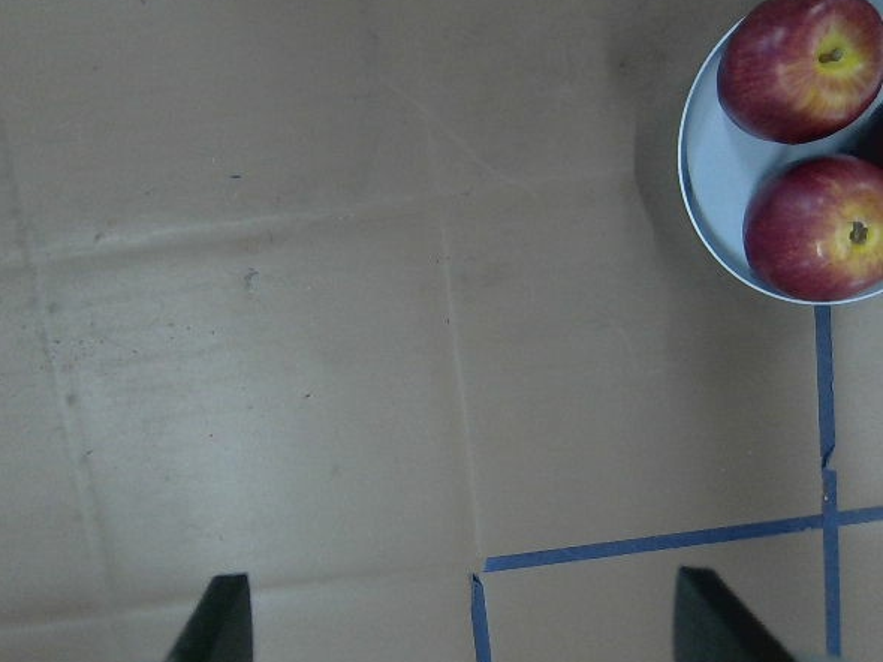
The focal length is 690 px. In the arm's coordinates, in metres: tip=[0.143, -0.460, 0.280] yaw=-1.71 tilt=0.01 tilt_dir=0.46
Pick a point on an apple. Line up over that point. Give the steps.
Apple: at (814, 216)
Spot straight below the gripper: (430, 390)
Gap right in the picture ≈ 0.202 m
Gap up in the picture ≈ 0.101 m
Picture right, in the arm's axes = (cos(yaw), sin(yaw)) = (cos(-1.71), sin(-1.71)) = (-0.139, -0.990)
Picture up, in the arm's axes = (-sin(yaw), cos(yaw)) = (0.990, -0.139)
Move = gap right * picture right + gap up * picture up = 0.202 * (-0.139, -0.990) + 0.101 * (0.990, -0.139) = (0.072, -0.214) m
Target = tip + move = (0.143, -0.460) + (0.072, -0.214) = (0.215, -0.674) m
Length of the move = sqrt(0.072^2 + (-0.214)^2) = 0.226 m
Lined up before the move (within 0.02 m)? 0.226 >= 0.02, so no
